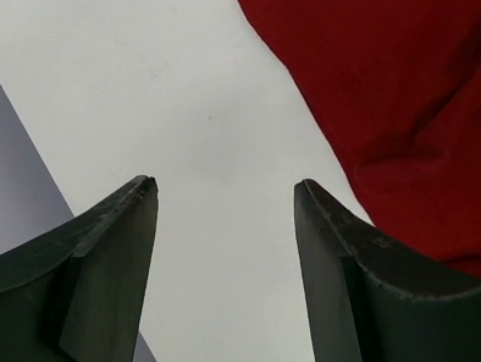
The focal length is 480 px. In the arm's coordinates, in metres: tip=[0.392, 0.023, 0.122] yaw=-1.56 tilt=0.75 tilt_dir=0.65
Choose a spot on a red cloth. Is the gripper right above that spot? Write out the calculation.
Red cloth: at (444, 20)
Where the gripper would land: (327, 109)
Gap right in the picture ≈ 0.048 m
Gap up in the picture ≈ 0.044 m
Picture right, in the arm's axes = (cos(yaw), sin(yaw)) = (cos(-1.56), sin(-1.56)) = (0.011, -1.000)
Picture up, in the arm's axes = (-sin(yaw), cos(yaw)) = (1.000, 0.011)
Move = gap right × picture right + gap up × picture up = 0.048 × (0.011, -1.000) + 0.044 × (1.000, 0.011) = (0.045, -0.048) m
Goal = tip + move = (0.392, 0.023) + (0.045, -0.048) = (0.437, -0.025) m
Length of the move = √(0.045² + (-0.048)²) = 0.066 m
Lined up (within 0.02 m)? 0.066 ≥ 0.02, so no
